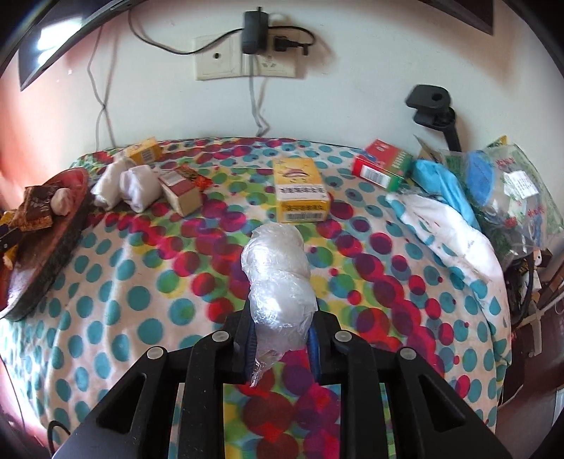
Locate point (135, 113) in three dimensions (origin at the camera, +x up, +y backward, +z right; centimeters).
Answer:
(26.3, -32.2, -30.7)

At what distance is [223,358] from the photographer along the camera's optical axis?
71 millimetres

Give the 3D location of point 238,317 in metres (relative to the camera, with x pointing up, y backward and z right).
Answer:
(-0.035, -0.092, -0.019)

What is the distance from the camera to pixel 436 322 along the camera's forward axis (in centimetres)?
15.4

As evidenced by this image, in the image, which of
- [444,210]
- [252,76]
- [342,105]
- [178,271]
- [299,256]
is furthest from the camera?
[342,105]

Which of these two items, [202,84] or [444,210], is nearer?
[444,210]

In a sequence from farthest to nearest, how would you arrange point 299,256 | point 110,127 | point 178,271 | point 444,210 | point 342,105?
point 110,127, point 342,105, point 444,210, point 178,271, point 299,256

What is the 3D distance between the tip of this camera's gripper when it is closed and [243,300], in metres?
0.054

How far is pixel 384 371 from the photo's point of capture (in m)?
0.062

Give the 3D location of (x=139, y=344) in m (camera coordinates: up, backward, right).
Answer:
(-0.086, -0.134, -0.116)

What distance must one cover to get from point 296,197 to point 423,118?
0.271 meters

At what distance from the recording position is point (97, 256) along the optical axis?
0.608 feet

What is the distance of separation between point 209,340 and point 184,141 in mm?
393

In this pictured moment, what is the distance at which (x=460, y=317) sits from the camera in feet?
0.505

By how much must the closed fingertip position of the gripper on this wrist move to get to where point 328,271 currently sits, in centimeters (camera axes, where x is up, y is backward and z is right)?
(0.8, -6.1, 4.1)

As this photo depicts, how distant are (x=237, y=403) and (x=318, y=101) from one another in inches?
15.89

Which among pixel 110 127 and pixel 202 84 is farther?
pixel 110 127

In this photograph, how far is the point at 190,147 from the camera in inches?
13.37

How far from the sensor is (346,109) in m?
0.312

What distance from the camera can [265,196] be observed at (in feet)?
0.830

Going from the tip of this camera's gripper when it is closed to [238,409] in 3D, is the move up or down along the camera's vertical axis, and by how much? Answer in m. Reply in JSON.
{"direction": "down", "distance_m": 0.079}

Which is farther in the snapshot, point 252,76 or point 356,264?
point 252,76

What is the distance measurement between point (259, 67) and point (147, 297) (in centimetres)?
34.9

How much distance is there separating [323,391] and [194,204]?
0.725ft

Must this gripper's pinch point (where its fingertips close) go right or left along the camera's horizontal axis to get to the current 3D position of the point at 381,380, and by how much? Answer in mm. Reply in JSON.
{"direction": "right", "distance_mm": 36}

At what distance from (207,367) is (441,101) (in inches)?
14.78

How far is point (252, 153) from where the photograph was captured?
1.052 ft
